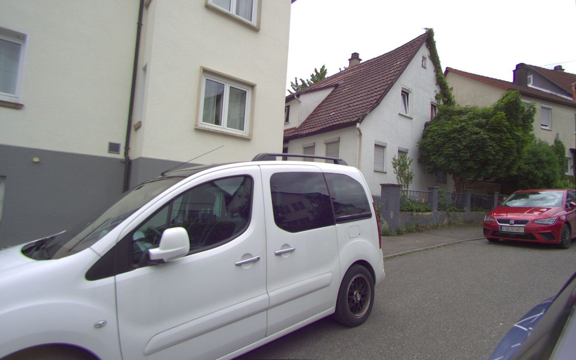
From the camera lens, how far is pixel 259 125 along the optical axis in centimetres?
790

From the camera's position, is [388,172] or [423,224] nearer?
[423,224]

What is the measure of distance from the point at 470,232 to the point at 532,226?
98.6 inches

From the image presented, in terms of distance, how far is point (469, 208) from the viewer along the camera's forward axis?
12049 millimetres

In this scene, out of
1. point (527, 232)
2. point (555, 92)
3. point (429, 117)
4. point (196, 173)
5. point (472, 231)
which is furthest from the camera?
point (555, 92)

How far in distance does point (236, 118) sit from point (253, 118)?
55 centimetres

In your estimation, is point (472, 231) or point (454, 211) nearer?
point (472, 231)

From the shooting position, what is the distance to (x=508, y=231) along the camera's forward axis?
25.3ft

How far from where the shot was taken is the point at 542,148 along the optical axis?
1373 cm

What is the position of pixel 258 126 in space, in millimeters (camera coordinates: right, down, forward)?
(-684, -1277, 7865)

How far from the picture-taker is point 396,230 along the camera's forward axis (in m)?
9.67

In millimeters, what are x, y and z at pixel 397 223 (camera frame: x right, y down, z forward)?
(3737, 1482, 9802)

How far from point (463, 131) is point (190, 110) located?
34.0 feet

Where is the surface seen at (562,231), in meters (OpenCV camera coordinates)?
(6.51, 1.24, 6.97)

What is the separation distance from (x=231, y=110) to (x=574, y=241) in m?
9.04

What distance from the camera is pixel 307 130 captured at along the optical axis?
1348 cm

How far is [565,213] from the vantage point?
23.5 feet

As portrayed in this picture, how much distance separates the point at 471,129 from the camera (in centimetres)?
1146

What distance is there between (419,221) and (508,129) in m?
5.05

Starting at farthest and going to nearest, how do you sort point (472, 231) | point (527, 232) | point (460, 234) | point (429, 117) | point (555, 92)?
point (555, 92) > point (429, 117) > point (472, 231) > point (460, 234) > point (527, 232)

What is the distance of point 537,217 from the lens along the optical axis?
719 centimetres

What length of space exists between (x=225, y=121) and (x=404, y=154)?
28.7 feet

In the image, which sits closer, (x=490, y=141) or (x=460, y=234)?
(x=460, y=234)
